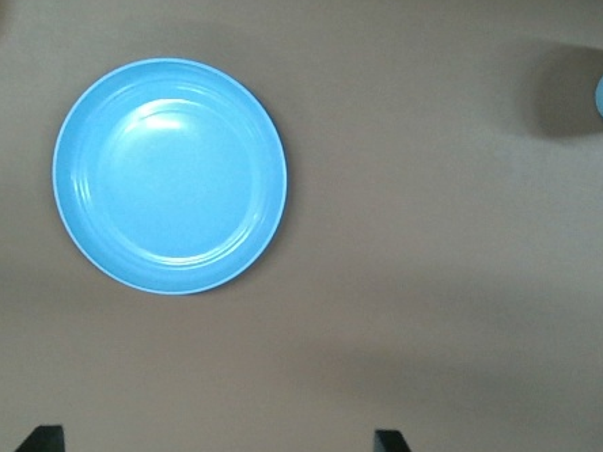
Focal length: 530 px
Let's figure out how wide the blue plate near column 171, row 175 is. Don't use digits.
Twenty centimetres.
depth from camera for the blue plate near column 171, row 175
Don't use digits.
Forty-six centimetres.
